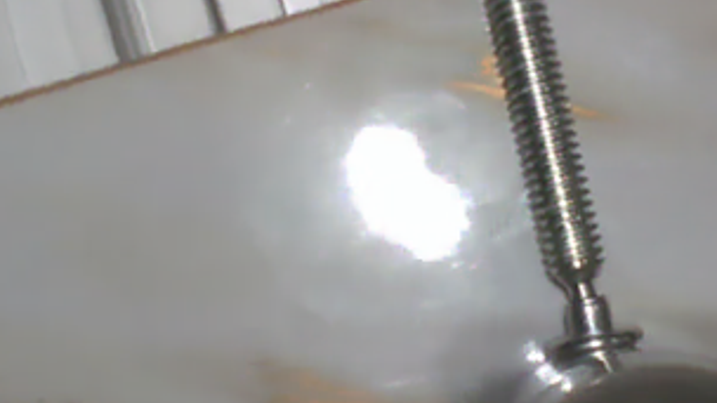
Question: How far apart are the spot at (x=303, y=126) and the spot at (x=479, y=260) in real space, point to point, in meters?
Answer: 0.059 meters

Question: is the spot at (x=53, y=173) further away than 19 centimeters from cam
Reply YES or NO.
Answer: YES

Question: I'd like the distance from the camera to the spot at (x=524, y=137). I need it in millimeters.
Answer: 267 millimeters

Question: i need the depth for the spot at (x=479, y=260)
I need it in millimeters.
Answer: 280 millimeters

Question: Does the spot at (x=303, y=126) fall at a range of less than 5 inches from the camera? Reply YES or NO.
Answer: NO

